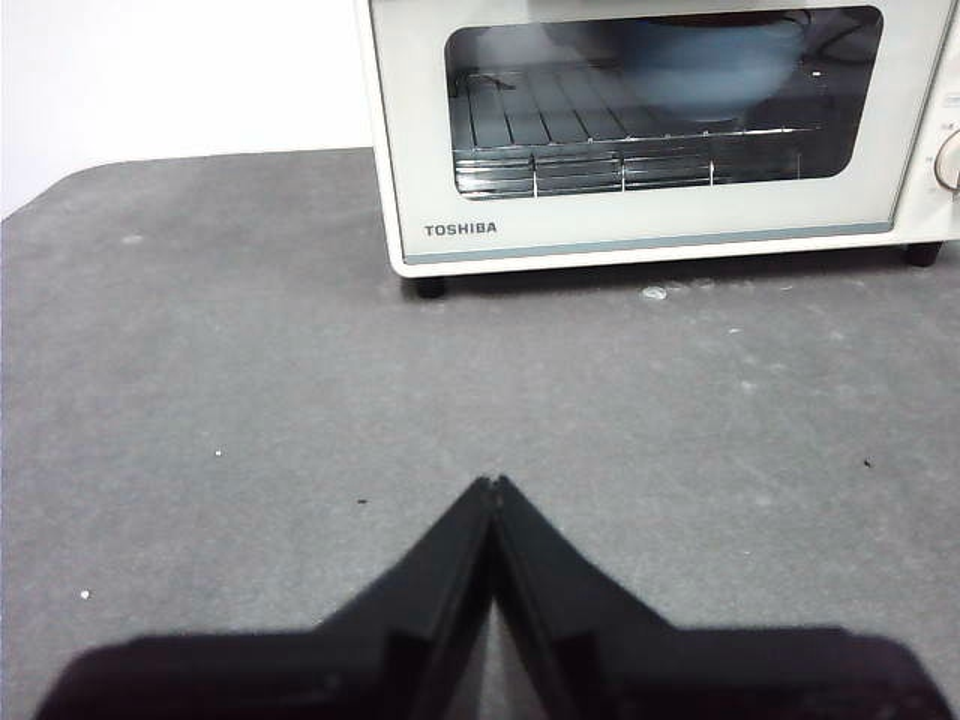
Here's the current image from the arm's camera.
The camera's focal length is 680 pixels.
left/right + up/down from the gripper's centerline to the blue bowl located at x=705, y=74
[A] 11.0 cm left / 8.6 cm down [B] 11.0 cm right / 8.6 cm down [C] 11.0 cm left / 8.6 cm up [D] 11.0 cm right / 8.6 cm up
[D] 11.0 cm right / 8.6 cm up

How far past the fingertips, in the pointing direction, is the blue bowl?
[A] 27.8 cm [B] 40.5 cm
[A] 27.8 cm

